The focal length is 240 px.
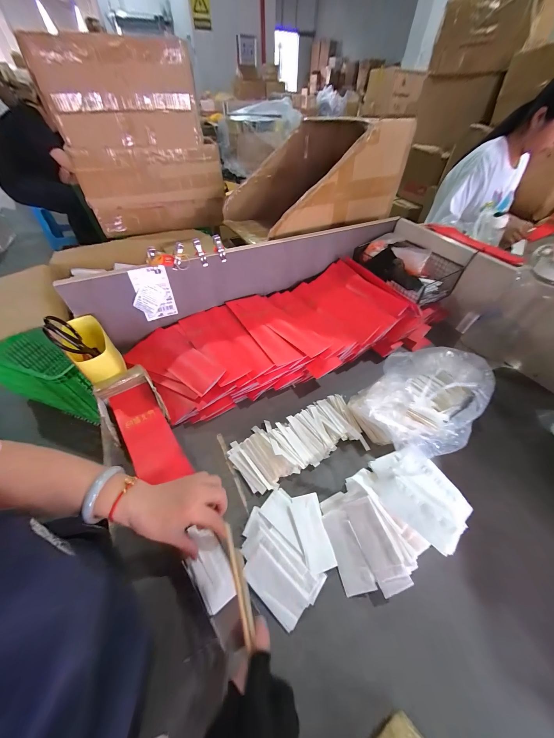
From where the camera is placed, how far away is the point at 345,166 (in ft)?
2.16

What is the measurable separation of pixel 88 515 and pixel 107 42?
1266 mm

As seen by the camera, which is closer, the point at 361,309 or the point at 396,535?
the point at 396,535

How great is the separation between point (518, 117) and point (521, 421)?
1.29 m

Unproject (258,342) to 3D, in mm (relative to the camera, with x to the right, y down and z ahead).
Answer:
(-43, -62, 565)

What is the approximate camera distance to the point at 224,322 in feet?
2.06

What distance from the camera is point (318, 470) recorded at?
45.4cm

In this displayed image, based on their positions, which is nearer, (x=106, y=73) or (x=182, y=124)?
(x=106, y=73)

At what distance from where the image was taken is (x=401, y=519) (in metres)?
0.35

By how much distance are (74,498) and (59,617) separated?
0.13 m

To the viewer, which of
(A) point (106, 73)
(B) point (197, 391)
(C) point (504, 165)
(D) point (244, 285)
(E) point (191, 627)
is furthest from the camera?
(C) point (504, 165)

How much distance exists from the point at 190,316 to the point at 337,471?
51.7 cm

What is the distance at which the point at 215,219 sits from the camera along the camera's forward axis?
1.06 metres

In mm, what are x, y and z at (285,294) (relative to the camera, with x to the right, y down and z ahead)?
(26, -222, 723)

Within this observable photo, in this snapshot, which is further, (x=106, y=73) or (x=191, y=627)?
(x=106, y=73)

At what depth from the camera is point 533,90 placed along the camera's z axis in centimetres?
113.1

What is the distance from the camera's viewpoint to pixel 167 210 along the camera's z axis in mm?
999

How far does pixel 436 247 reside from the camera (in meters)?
0.72

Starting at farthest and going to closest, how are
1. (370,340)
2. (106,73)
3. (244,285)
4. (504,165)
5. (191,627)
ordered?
(504,165)
(106,73)
(244,285)
(370,340)
(191,627)

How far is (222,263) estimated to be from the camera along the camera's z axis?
1.980ft

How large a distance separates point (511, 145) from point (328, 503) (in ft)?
5.15

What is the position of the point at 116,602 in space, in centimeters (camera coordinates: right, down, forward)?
(-17.7, 25.7, 26.6)

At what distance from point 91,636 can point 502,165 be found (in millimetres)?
1761
